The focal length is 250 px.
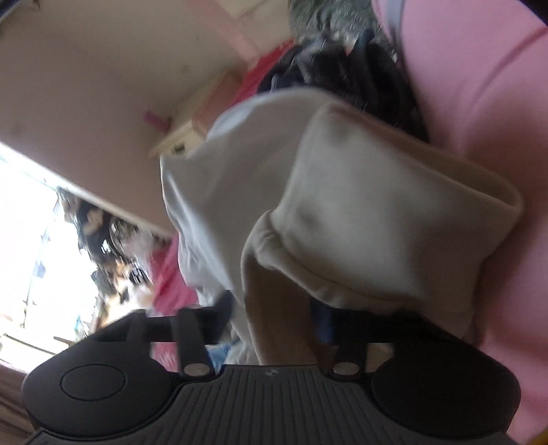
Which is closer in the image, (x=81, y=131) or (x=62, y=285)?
(x=81, y=131)

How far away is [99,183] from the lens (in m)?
1.21

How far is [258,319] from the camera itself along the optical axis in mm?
116

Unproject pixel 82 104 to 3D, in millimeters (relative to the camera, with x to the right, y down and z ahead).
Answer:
(-1130, -775, 1041)

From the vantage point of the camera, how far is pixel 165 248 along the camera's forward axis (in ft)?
5.70

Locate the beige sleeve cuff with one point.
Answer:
(376,223)

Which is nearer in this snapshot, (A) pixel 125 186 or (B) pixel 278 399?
(B) pixel 278 399

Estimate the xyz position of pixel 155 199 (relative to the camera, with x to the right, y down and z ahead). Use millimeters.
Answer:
(-728, -223, 1446)

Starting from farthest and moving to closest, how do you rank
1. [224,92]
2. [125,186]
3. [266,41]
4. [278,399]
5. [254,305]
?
[125,186], [224,92], [266,41], [254,305], [278,399]

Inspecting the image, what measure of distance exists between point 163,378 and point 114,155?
1572mm

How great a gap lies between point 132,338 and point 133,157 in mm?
1551

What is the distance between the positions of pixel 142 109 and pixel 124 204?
1.964ft

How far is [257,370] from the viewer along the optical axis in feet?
0.19

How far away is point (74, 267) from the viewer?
2.09 meters

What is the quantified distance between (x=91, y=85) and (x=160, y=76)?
0.45m

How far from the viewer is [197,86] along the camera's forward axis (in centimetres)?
122.2

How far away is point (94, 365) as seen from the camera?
0.156 feet

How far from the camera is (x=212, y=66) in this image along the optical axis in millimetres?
1074
